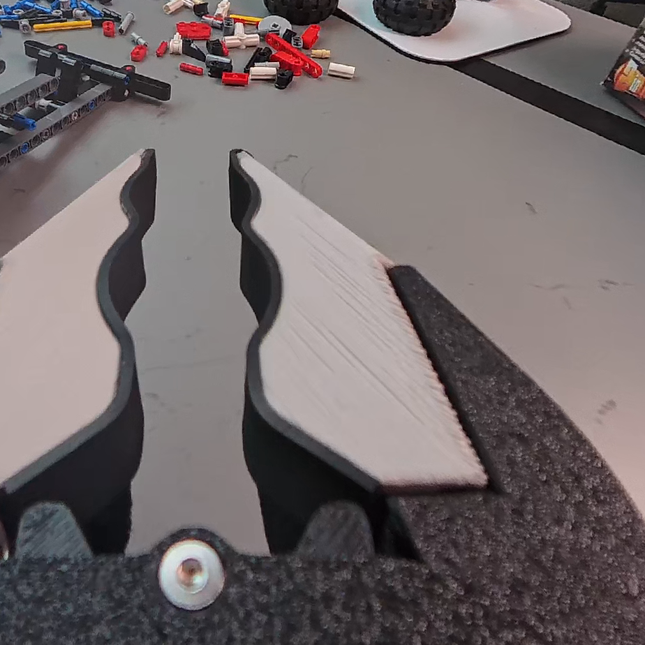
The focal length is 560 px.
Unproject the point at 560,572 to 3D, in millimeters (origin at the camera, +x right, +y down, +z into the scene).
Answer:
(22, 23, 68)

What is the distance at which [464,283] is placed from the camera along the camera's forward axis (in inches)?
10.44

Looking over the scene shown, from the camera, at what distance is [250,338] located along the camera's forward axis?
0.717 feet

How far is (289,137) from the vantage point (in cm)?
30.4

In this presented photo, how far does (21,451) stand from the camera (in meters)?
0.064

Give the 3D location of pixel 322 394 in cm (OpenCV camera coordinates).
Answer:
(-0.1, 0.9, 7.9)

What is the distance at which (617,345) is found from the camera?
0.262 m

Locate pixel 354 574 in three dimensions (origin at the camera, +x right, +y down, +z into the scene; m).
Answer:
(0.002, 0.022, 0.059)

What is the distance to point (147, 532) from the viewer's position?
0.578 feet

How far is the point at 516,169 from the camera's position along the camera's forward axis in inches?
12.78

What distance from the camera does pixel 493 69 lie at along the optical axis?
1.278 ft

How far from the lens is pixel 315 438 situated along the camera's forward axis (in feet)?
0.240
